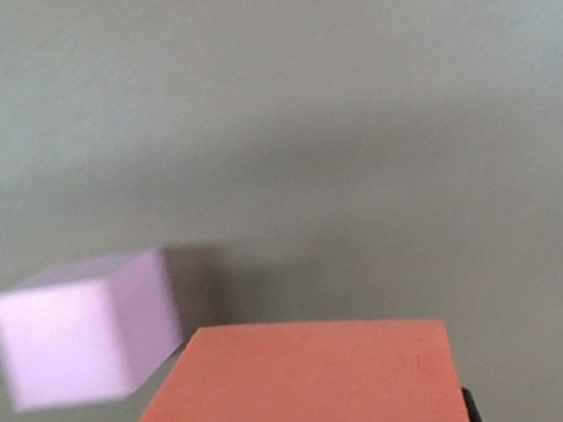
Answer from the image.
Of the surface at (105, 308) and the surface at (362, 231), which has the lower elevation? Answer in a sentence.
The surface at (362, 231) is lower.
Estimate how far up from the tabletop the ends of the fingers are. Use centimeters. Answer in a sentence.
The tips are 17.2 centimeters up.
